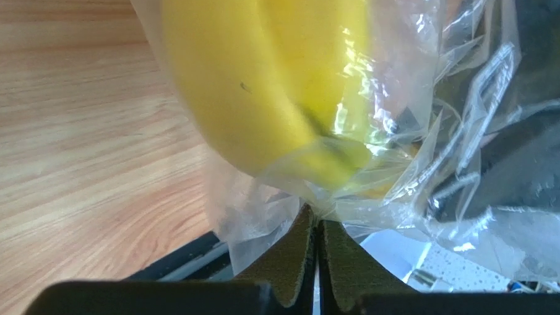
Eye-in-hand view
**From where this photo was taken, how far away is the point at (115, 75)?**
approximately 15.2 cm

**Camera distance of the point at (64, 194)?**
approximately 16.0 cm

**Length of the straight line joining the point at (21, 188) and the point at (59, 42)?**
approximately 5.3 cm

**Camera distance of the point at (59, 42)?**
approximately 13.2 cm

